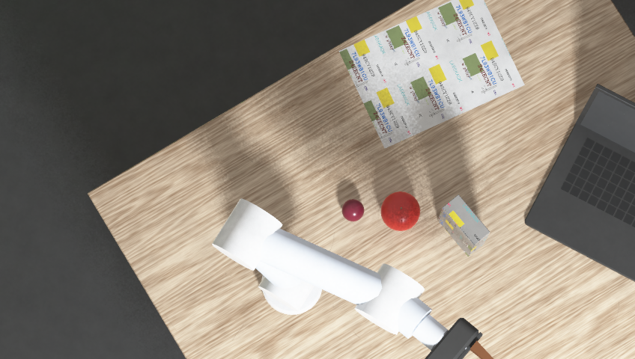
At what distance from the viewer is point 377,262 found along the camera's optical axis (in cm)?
486.4

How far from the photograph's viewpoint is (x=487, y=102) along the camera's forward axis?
4914mm

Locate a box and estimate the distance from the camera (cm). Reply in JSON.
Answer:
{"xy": [463, 225], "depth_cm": 470.5}

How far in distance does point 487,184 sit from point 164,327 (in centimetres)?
104.2

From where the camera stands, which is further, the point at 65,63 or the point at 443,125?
the point at 65,63

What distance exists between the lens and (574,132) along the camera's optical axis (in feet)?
16.053

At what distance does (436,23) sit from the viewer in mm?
4937

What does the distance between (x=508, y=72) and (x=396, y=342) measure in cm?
56.6

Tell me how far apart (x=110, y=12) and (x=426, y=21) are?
1.051 metres

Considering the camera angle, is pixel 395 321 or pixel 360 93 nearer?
pixel 395 321

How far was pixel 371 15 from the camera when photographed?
18.837 feet

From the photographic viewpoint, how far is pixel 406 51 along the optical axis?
4.928 meters

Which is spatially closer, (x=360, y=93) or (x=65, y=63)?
(x=360, y=93)

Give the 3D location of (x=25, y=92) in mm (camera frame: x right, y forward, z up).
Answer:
(-653, 5711, 195)

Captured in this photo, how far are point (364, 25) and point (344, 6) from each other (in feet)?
0.205

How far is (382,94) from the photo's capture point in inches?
193.51

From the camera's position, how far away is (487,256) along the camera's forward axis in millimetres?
4867

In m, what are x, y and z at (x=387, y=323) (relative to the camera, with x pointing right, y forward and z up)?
(0.124, 4.514, -0.254)
